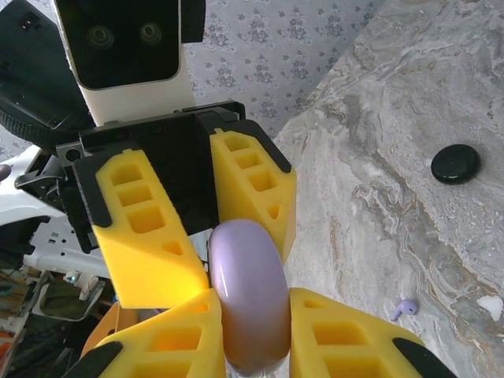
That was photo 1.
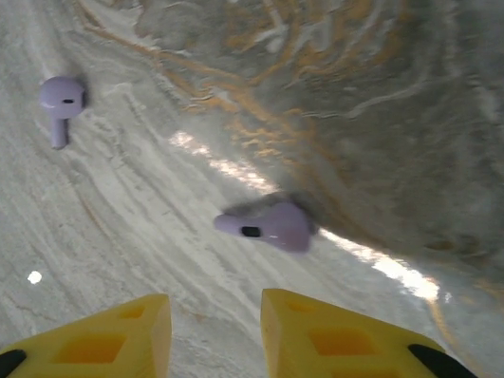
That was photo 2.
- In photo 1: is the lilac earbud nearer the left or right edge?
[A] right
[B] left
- A
